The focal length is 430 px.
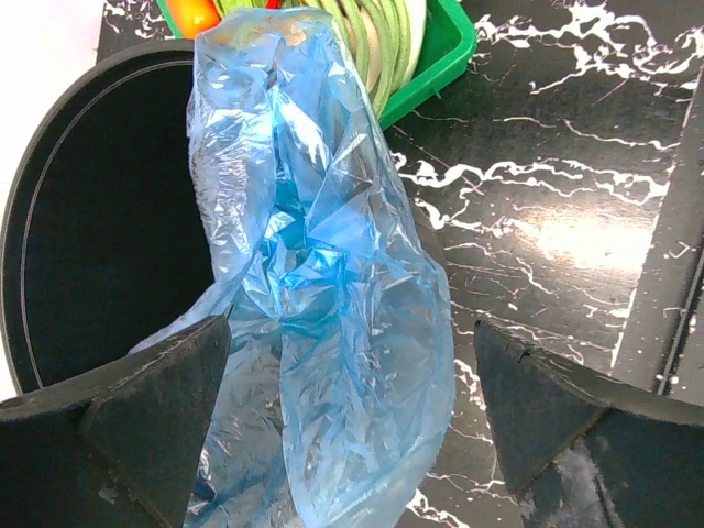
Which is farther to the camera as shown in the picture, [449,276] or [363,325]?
[449,276]

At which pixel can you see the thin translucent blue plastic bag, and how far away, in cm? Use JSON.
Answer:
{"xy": [319, 253], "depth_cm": 16.7}

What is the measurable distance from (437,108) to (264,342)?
12.37 inches

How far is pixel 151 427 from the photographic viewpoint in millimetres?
94

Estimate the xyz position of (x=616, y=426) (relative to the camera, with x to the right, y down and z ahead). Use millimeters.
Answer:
(41, 25, 67)

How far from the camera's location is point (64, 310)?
272mm

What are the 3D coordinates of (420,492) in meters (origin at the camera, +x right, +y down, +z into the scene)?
(0.068, 0.228, 0.433)

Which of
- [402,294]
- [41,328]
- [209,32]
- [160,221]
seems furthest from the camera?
[160,221]

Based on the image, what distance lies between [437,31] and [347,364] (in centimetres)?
35.1

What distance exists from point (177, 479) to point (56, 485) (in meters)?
0.05

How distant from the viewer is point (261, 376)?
0.667 feet

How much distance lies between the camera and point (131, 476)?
0.283 ft

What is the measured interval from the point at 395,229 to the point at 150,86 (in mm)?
168

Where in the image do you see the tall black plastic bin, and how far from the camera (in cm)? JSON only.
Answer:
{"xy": [99, 221], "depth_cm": 28.2}

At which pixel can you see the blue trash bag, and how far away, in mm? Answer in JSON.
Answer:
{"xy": [330, 275], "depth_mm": 170}

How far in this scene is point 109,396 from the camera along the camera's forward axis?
7.8 centimetres

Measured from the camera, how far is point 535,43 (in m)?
0.38

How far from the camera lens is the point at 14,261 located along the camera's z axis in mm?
251

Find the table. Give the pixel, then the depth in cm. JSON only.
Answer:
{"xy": [572, 237], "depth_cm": 37.5}

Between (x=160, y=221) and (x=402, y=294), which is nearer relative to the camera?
(x=402, y=294)

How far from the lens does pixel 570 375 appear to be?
0.298ft
